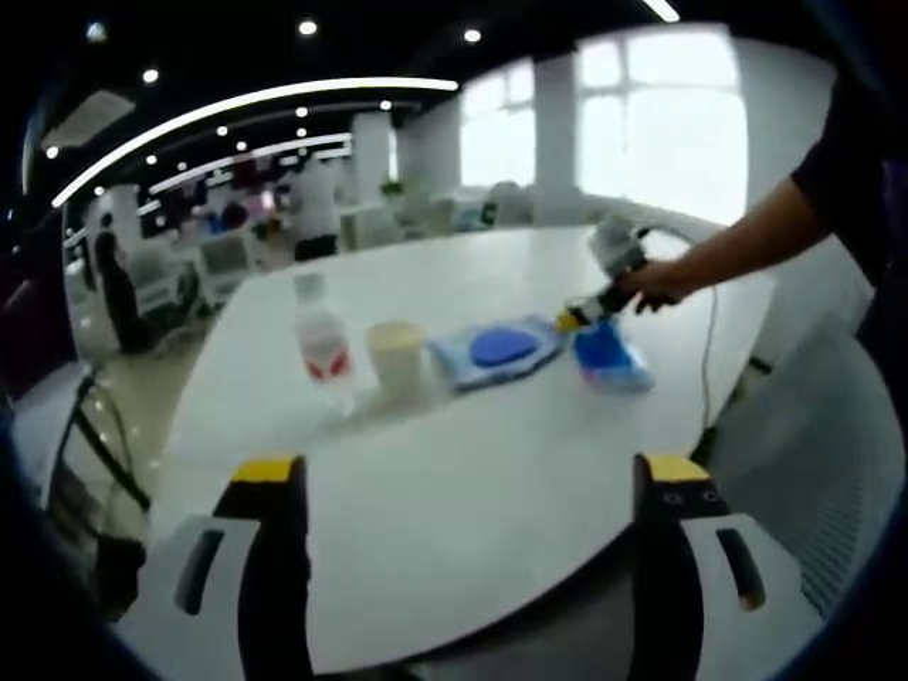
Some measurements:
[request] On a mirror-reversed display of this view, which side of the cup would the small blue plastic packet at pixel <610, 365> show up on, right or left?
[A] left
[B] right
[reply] [A]
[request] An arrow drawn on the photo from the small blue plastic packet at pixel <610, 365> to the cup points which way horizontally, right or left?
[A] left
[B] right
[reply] [A]
